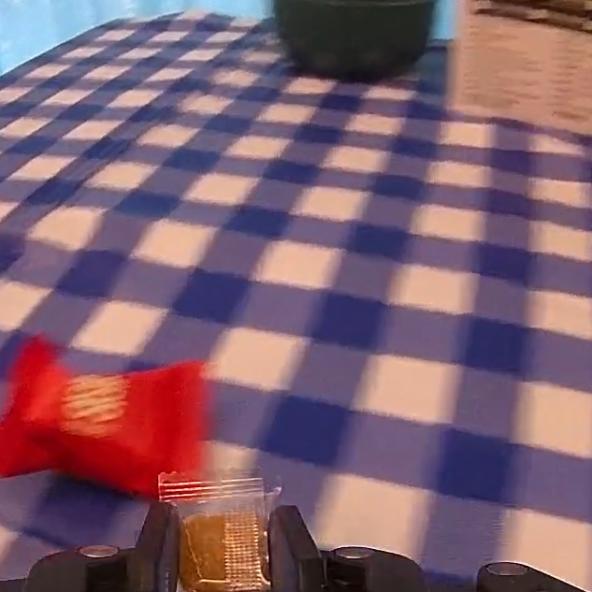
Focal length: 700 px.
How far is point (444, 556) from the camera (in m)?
0.181
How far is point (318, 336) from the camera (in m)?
0.252
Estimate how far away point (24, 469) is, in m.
0.199
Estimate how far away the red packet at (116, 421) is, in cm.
20.8
